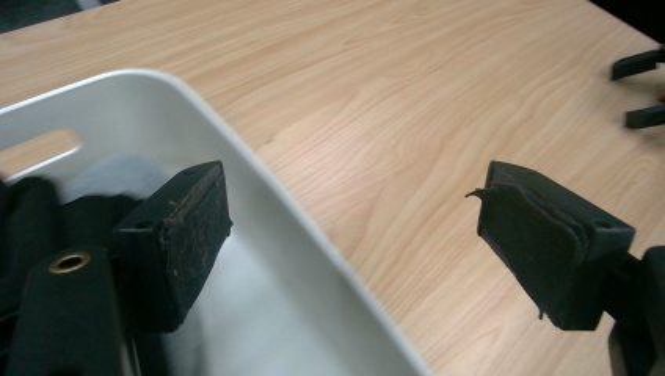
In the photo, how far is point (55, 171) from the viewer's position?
21.6 cm

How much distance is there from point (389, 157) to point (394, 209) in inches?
2.03

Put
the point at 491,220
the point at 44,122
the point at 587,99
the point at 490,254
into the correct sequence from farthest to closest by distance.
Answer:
the point at 587,99 → the point at 490,254 → the point at 44,122 → the point at 491,220

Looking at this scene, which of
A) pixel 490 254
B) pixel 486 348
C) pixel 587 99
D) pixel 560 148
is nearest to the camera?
pixel 486 348

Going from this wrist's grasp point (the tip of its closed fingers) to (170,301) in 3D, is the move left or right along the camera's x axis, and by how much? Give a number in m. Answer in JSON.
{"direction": "left", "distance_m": 0.039}

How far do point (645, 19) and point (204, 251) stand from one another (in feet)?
2.379

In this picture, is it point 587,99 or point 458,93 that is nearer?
point 458,93

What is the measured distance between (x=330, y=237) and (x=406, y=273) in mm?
64

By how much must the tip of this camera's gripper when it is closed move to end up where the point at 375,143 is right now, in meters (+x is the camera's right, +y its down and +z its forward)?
(0.035, -0.037, 0.205)

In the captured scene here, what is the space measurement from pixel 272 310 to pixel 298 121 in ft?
0.552

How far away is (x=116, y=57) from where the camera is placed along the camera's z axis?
0.325m

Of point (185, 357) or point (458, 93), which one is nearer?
point (185, 357)

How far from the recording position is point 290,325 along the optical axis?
223 mm

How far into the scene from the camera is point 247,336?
0.217 m

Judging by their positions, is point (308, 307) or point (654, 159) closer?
point (308, 307)

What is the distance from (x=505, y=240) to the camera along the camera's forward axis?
0.304ft

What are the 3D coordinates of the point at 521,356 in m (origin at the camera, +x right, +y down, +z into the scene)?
(0.132, 0.118, 0.236)

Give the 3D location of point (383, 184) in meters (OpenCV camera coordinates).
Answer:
(0.043, -0.004, 0.292)

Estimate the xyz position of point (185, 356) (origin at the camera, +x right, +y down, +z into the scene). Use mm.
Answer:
(-89, 102, 206)

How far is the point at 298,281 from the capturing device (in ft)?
0.720

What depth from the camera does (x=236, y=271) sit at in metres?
0.236

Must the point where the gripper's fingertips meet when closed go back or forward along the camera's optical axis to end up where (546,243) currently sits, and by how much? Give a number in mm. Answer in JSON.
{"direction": "back", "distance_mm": 31}

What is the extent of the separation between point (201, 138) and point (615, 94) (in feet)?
1.507

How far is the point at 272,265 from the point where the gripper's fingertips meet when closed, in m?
0.150

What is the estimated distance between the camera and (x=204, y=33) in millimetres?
358

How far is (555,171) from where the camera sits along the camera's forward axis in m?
0.324

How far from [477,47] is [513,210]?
385mm
